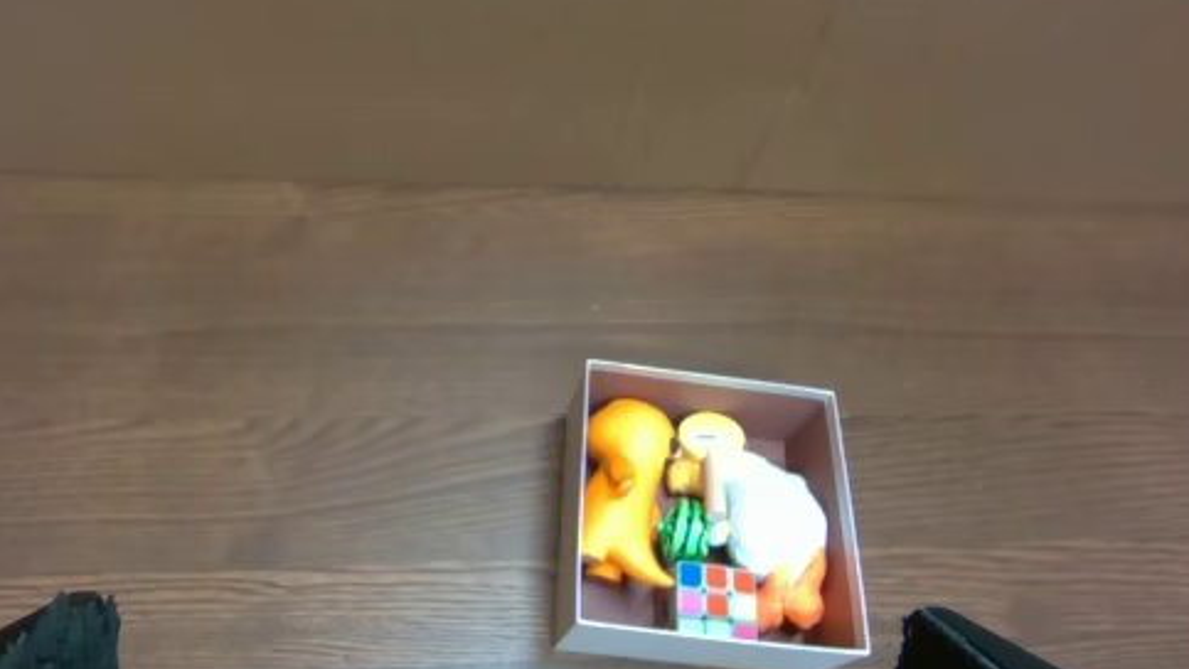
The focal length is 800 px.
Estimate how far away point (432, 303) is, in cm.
71.3
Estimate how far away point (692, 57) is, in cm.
66.9
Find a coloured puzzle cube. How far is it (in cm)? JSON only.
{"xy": [715, 586], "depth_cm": 54.9}
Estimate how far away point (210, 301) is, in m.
0.688
